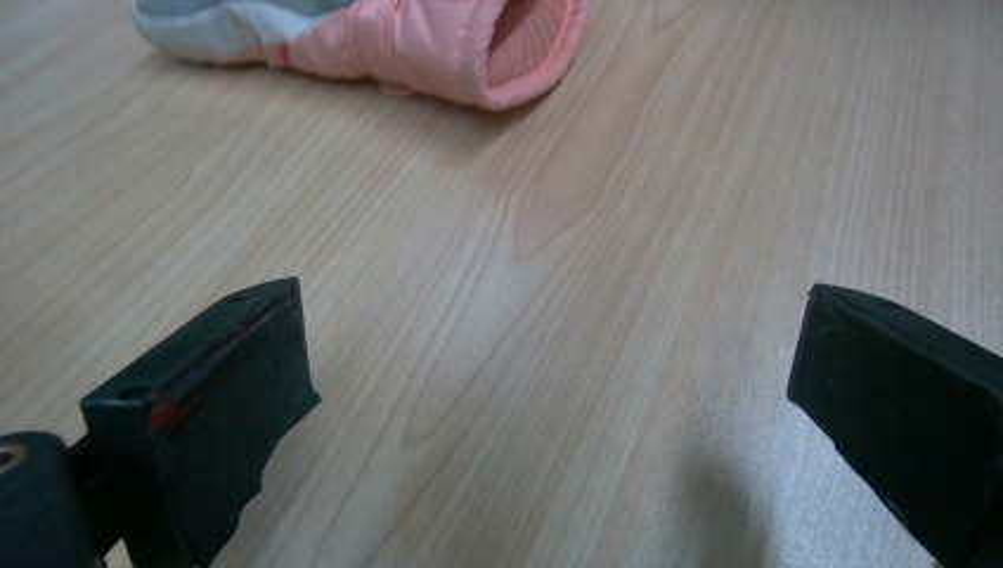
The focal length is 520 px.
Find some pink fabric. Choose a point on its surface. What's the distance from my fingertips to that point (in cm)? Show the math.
Where the fingertips would meet: pixel (545, 318), depth ≈ 11.4 cm
Pink fabric: pixel (474, 53), depth ≈ 15.9 cm
Forward = object depth − fingertip depth = 15.9 − 11.4 = 4.5 cm
Right of the fingertips ≈ -1.8 cm
Down from the fingertips ≈ -7.9 cm
Distance = √(forward² + right² + down²) = √(4.5² + (-1.8)² + (-7.9)²) = 9.3 cm
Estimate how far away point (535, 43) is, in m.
0.188
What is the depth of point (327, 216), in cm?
16.8
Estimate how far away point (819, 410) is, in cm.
8.6
